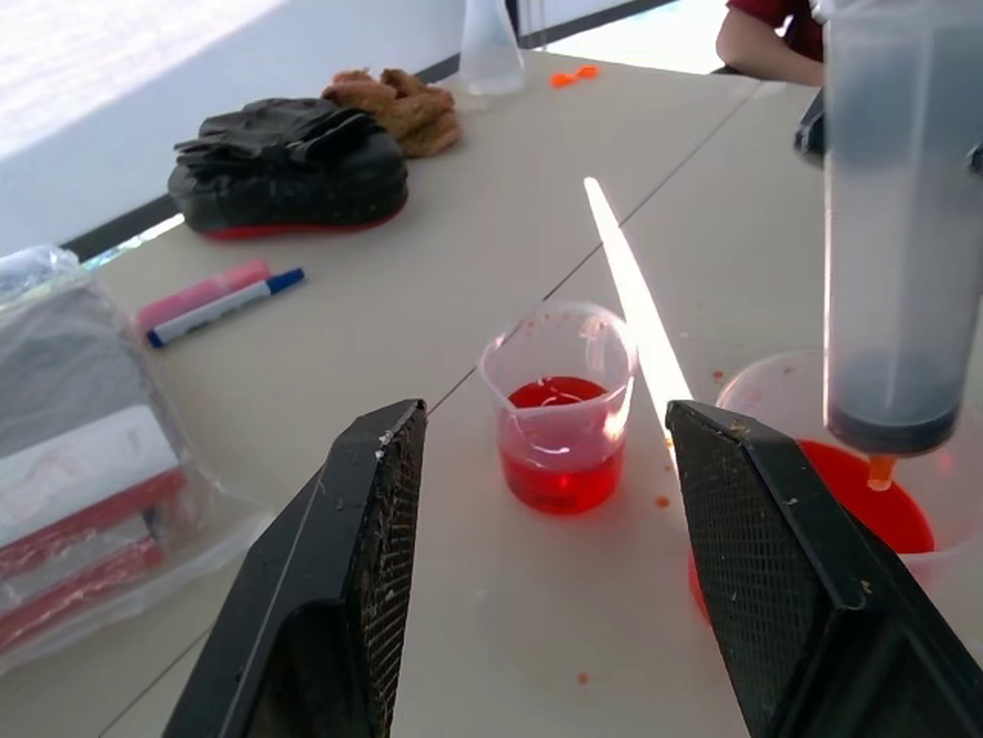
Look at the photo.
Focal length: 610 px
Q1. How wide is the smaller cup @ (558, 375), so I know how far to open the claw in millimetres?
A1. 67 millimetres

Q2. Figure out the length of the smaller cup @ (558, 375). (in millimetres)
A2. Looks like 107 millimetres.

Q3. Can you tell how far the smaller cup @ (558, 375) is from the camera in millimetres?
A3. 323 millimetres, roughly.

